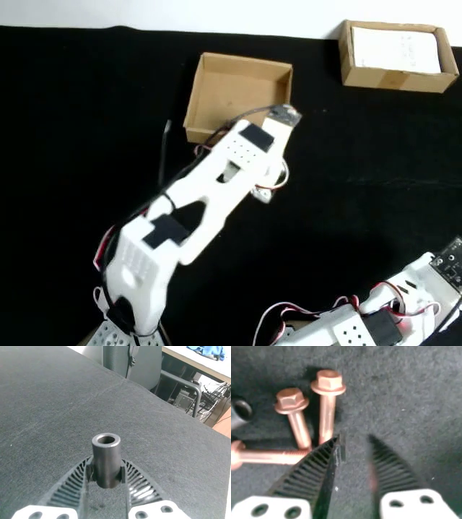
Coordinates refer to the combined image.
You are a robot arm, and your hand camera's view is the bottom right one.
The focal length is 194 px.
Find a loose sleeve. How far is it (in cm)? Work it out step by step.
Pixel: (237, 413)
Opposite edges: (240, 397), (240, 426)
Span in the image = 426 - 397 = 29 px
True span ~ 2.0 cm
Distance = focal length * true span / span in the image = 194 * 2.0 / 29 = 13.4 cm
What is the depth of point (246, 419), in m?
0.13
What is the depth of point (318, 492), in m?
0.08
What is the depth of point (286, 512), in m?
0.07
